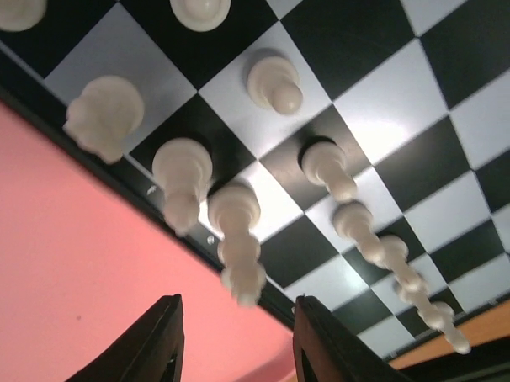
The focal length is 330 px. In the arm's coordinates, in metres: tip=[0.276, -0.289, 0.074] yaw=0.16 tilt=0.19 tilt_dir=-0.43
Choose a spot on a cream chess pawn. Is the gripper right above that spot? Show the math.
Cream chess pawn: at (182, 161)
Where the gripper would land: (223, 229)
Offset right in the picture ≈ -0.013 m
Offset up in the picture ≈ 0.034 m
Picture right, in the arm's axes = (cos(yaw), sin(yaw)) = (cos(0.16), sin(0.16)) = (0.987, 0.159)
Picture up, in the arm's axes = (-sin(yaw), cos(yaw)) = (-0.159, 0.987)
Move = offset right × picture right + offset up × picture up = -0.013 × (0.987, 0.159) + 0.034 × (-0.159, 0.987) = (-0.018, 0.031) m
Goal = tip + move = (0.276, -0.289) + (-0.018, 0.031) = (0.258, -0.258) m
Length of the move = √((-0.018)² + 0.031²) = 0.036 m
Lined up (within 0.02 m)? 0.036 ≥ 0.02, so no
